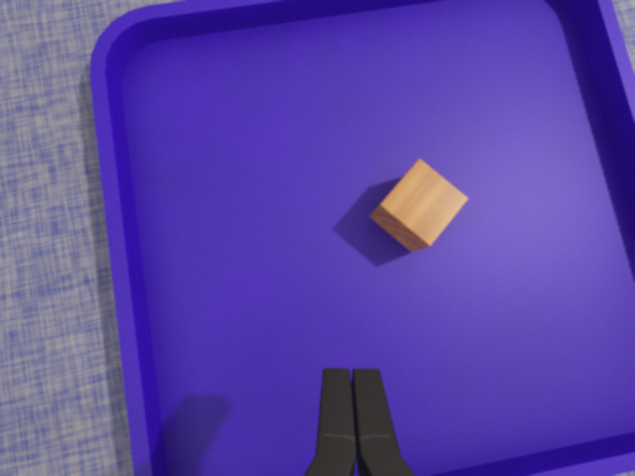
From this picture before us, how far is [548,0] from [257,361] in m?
0.264

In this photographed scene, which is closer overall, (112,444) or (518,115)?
(112,444)

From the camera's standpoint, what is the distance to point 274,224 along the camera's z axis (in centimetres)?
20.3

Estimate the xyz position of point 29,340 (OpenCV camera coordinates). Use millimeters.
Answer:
(-146, 52, 193)

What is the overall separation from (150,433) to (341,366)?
0.094 meters

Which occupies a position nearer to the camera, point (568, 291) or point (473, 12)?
point (568, 291)

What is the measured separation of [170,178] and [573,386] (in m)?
0.237

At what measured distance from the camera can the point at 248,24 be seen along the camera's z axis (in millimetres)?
214

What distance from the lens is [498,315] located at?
20.0 centimetres

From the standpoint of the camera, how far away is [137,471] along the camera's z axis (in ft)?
0.552

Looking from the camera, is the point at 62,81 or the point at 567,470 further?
the point at 62,81

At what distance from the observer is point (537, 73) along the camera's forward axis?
219mm

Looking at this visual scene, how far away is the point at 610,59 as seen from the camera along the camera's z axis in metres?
0.206

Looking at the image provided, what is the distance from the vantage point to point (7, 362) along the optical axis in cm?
19.2

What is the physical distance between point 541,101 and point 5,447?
33.3cm

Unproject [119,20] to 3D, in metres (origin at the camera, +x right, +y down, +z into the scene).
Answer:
(-0.102, -0.112, 0.197)

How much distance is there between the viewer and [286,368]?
193 millimetres
